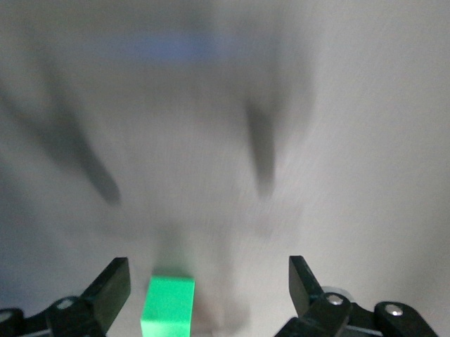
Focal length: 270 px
**Question:** Work out how far the gripper fingertips are from the green cube near (166,317). (in millimeters)
**Answer:** 56 mm

